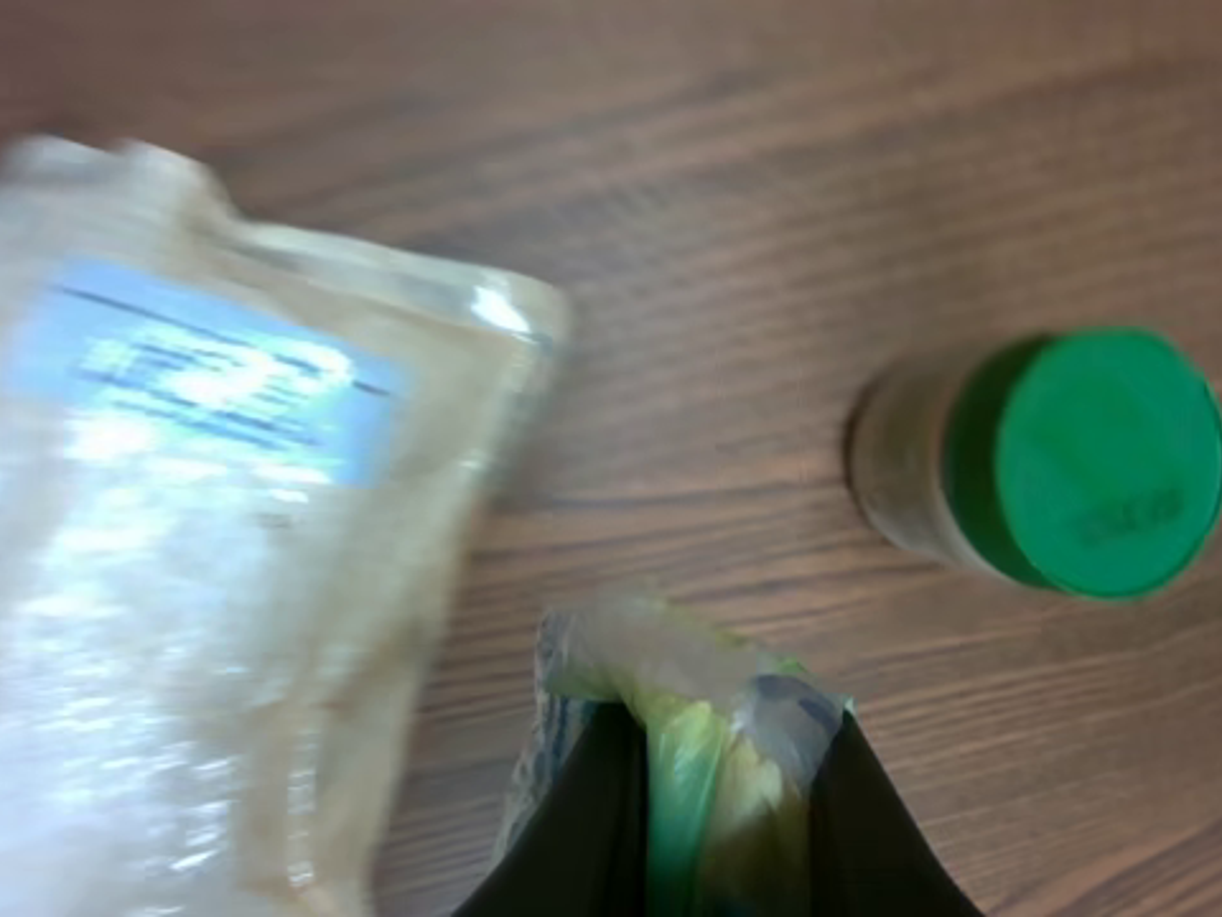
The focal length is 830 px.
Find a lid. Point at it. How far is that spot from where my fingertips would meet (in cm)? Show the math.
Where the fingertips would meet: pixel (709, 754), depth ≈ 9.5 cm
Lid: pixel (1085, 457), depth ≈ 19.4 cm
Forward = object depth - fingertip depth = 19.4 - 9.5 = 9.9 cm
Right of the fingertips ≈ 8.7 cm
Down from the fingertips ≈ -3.5 cm
Distance = √(forward² + right² + down²) = √(9.9² + 8.7² + (-3.5)²) = 13.6 cm
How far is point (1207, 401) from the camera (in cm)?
20.1
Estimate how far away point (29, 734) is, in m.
0.19
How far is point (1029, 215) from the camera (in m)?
0.28
